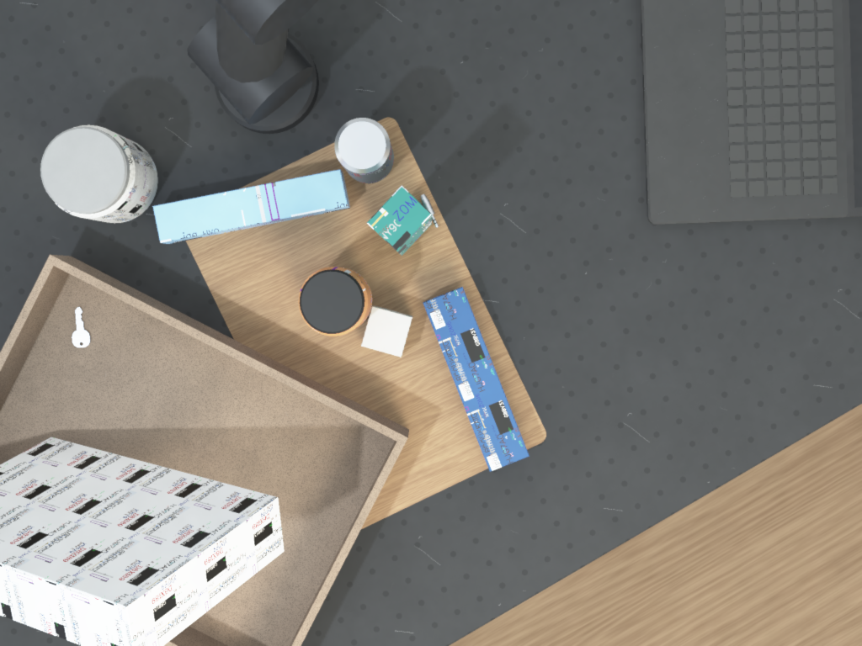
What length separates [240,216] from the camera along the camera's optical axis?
1.335m

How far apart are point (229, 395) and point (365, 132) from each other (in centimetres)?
32.9

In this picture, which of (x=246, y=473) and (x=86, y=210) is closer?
(x=86, y=210)

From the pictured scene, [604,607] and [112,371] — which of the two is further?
[604,607]

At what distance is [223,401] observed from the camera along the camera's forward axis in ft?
4.525

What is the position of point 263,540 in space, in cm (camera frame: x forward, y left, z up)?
(120.2, 15.3, -20.0)

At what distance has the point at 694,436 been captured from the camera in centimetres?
138.4

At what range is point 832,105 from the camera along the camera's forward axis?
136.0 centimetres

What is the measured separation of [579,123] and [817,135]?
247 mm

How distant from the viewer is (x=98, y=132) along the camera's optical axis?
124.4 cm

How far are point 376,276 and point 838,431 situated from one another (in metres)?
0.955

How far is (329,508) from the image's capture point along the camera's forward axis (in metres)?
1.383

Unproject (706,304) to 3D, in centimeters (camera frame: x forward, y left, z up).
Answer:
(137.9, -29.0, 2.0)

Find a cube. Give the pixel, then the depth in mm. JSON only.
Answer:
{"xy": [386, 330], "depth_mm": 1337}

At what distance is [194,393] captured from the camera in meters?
1.379

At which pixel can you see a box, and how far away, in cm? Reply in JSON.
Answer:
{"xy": [476, 378], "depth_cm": 134.3}

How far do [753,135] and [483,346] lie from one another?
357 millimetres

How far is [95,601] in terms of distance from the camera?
1075mm
